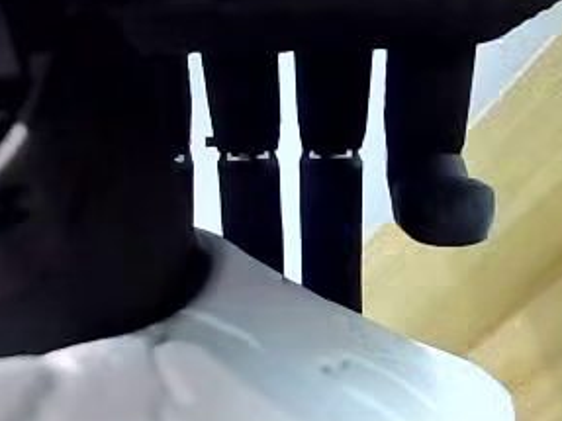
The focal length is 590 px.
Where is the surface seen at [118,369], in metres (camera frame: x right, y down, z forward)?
(-0.016, 0.016, 0.058)

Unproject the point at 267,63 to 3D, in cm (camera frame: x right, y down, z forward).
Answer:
(-0.3, -3.1, 12.3)

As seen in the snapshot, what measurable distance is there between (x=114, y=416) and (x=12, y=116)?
0.029 m

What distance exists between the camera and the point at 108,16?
5.2cm

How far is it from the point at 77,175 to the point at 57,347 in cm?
1.8

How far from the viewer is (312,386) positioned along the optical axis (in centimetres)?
6.7

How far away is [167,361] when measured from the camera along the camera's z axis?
0.203 ft

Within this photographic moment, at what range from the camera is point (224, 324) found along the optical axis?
2.70 inches

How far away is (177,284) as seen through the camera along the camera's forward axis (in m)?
0.070

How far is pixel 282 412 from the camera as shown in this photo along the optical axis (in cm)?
6.3

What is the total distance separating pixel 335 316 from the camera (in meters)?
0.080

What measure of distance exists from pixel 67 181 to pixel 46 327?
15 mm

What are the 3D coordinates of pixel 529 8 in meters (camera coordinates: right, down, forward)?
(0.028, -0.023, 0.067)

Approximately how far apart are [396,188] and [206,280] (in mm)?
56

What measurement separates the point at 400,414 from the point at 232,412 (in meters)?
0.023

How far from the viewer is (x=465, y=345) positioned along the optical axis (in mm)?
220

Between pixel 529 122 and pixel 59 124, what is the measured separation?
0.153m

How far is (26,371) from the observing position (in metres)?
0.054
